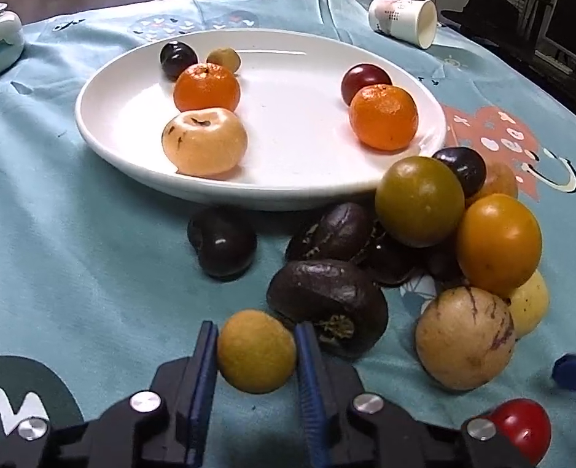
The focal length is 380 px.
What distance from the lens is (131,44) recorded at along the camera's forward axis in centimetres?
35.9

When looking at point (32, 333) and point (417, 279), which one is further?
point (417, 279)

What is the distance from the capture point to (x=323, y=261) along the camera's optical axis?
0.136 metres

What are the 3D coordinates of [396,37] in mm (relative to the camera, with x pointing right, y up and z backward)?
(158, 274, -465)

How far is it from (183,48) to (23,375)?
10.61 inches

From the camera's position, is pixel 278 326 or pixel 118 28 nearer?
pixel 278 326

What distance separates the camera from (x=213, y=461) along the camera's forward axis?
112 millimetres

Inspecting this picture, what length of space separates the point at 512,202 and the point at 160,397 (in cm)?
14.1

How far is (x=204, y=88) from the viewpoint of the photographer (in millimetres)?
224

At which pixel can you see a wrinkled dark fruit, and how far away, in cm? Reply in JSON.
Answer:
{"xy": [329, 306], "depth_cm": 12.7}

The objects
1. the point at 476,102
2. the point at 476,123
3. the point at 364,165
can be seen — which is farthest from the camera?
the point at 476,102

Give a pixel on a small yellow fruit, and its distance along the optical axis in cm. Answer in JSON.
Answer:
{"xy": [256, 358], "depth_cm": 10.4}

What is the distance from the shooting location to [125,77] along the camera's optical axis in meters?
0.260

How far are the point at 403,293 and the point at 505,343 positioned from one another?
0.198 feet

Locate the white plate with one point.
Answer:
(286, 177)

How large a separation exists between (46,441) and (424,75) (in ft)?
1.411

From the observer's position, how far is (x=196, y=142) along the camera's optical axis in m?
0.183

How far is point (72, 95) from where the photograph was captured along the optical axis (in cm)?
27.2

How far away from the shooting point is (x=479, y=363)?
120 mm

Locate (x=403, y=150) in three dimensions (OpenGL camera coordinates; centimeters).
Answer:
(7.7, 5.4, -23.6)

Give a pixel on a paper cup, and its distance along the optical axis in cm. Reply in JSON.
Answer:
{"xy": [403, 21], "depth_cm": 43.1}
